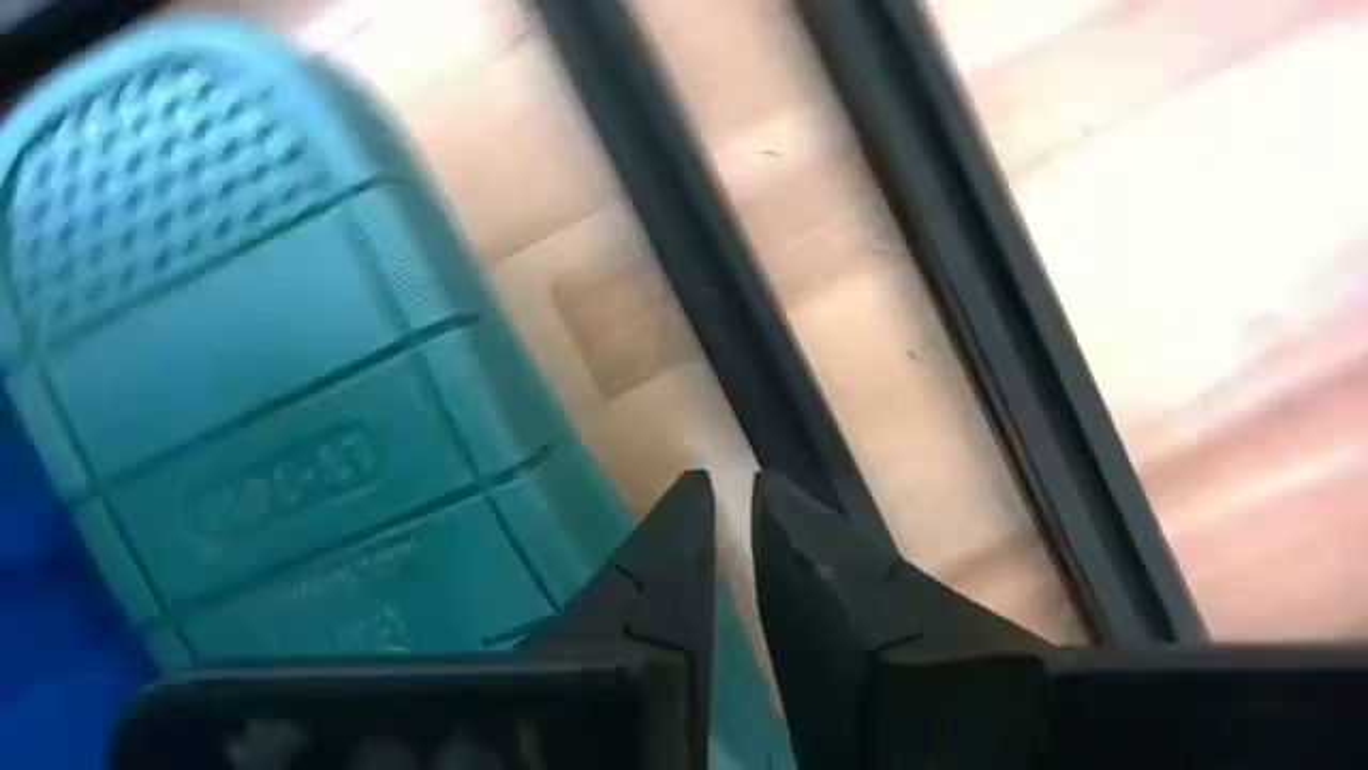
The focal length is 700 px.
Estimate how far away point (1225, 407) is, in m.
0.164
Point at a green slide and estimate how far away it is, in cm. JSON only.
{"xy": [325, 478], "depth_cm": 11.8}
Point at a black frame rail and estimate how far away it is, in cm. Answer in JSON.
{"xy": [877, 39], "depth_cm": 15.1}
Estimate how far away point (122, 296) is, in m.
0.117
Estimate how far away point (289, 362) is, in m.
0.115
